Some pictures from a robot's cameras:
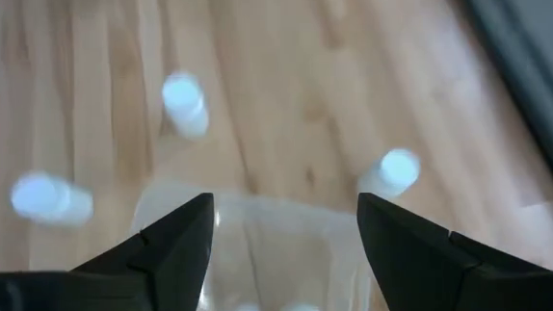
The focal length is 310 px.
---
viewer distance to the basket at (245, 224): 33.8 centimeters
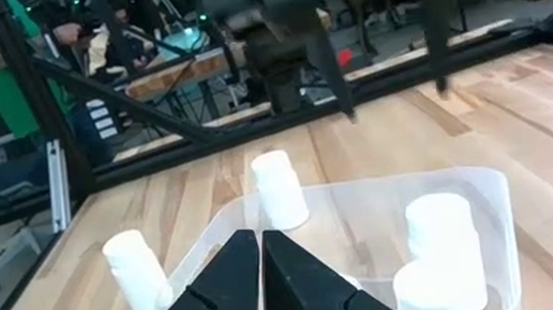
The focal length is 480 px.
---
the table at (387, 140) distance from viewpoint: 59.7 centimeters
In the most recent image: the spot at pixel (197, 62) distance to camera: 172.2 centimeters
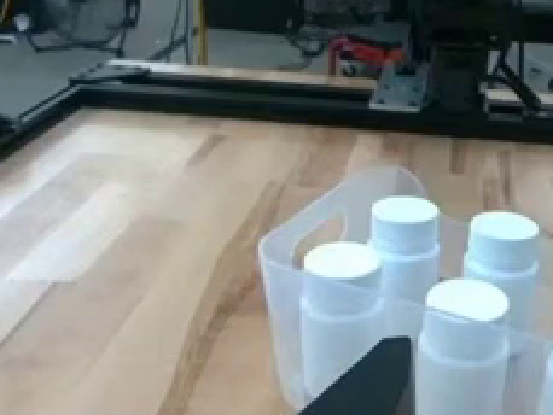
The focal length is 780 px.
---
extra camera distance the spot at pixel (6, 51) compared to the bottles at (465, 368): 476.1 centimeters
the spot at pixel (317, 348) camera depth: 37.5 centimeters
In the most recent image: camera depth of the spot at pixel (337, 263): 36.7 centimeters
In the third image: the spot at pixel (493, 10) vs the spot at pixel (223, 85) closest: the spot at pixel (493, 10)
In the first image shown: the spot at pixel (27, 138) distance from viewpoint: 35.1 centimeters
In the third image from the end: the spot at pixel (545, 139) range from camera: 39.1 centimeters
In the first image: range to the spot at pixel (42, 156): 34.6 centimeters
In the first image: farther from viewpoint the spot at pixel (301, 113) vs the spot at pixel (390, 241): the spot at pixel (301, 113)
